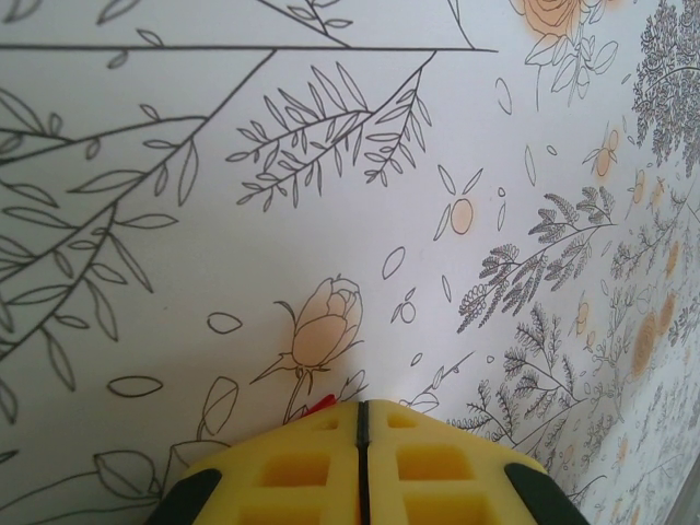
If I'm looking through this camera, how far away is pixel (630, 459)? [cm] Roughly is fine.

Close to 27 centimetres.

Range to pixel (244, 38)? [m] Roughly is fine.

About 0.06 metres.

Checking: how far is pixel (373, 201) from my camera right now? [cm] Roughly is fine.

Depth: 9 centimetres.

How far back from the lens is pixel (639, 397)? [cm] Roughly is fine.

I'd say 26 centimetres.

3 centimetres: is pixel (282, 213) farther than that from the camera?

Yes.

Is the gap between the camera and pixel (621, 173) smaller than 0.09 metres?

No.

